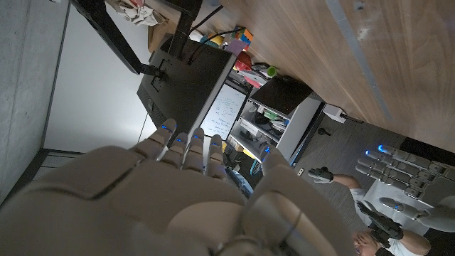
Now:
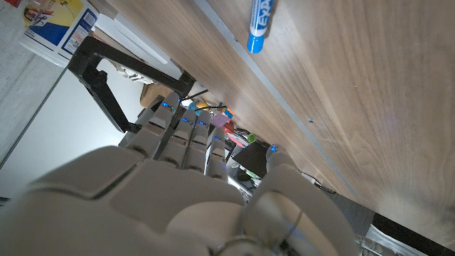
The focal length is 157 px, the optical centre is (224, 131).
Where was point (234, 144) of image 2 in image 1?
[250, 86]
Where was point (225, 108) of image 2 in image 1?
[242, 32]
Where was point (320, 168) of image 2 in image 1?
[352, 92]
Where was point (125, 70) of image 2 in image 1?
[125, 11]
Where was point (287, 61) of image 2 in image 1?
out of view
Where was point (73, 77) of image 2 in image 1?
[77, 29]
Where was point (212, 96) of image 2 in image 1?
[226, 19]
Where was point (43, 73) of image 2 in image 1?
[47, 26]
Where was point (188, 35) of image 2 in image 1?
out of view
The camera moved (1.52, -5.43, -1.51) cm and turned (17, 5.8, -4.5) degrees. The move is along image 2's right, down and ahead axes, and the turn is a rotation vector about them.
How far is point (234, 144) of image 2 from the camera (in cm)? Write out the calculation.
Match in image 1: (250, 86)
Lens distortion: small
Corrected for the turn = (250, 86) rotated by (-17, -5.8, 4.5) degrees = (235, 135)
Parallax in y = 135 − 144 = -9 px, too small to triangulate
Estimated depth ≈ 256.3 cm
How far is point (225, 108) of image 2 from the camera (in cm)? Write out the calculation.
Match in image 1: (242, 32)
Lens distortion: small, but non-square pixels can throw off triangulation
Estimated depth ≈ 65.0 cm
